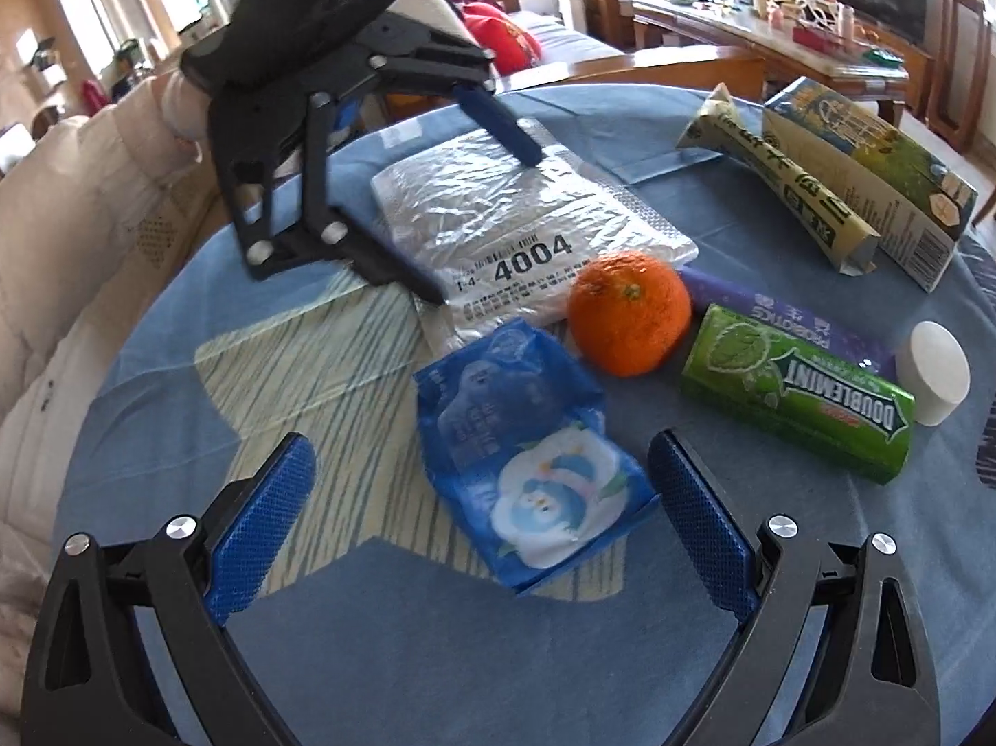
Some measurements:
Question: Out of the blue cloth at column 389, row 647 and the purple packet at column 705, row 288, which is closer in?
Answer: It's the blue cloth.

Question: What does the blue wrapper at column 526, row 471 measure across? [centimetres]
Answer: roughly 5.0cm

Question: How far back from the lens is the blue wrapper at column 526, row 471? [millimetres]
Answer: About 107mm from the camera.

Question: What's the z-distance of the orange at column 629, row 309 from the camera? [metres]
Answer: 0.114m from the camera.

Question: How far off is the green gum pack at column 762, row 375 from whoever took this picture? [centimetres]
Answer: Roughly 9.9cm.

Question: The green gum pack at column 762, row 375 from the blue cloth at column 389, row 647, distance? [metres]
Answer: Looks like 0.129m.

